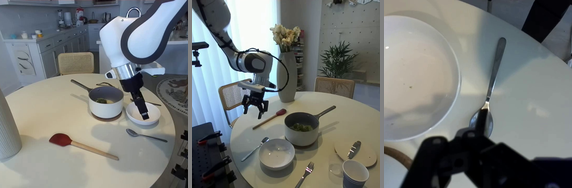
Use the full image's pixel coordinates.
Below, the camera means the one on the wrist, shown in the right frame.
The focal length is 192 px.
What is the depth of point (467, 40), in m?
0.337
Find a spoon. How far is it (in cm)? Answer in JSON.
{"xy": [491, 87], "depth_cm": 33.7}
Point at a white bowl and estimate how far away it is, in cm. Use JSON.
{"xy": [390, 86], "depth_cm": 31.0}
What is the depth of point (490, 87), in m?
0.337
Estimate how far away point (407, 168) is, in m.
0.301
